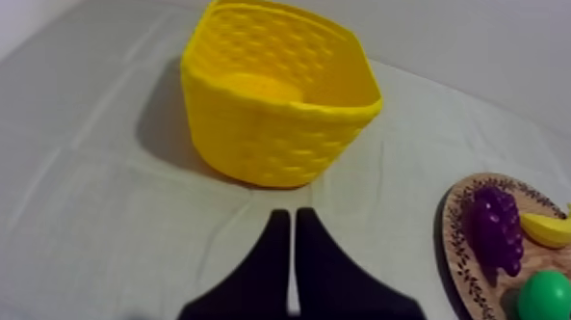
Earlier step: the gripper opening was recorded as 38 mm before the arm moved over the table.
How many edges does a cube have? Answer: A cube has twelve edges.
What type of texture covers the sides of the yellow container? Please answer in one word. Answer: Woven
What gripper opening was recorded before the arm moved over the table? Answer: 38 mm
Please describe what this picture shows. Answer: A yellow basket stands on a pale cloth-like surface beside a round board holding purple grapes, a banana and a green round item, with dark gripper fingers visible at the lower edge.
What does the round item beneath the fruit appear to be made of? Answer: It appears to be made of wood.
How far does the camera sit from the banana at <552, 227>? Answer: ~41.4 cm
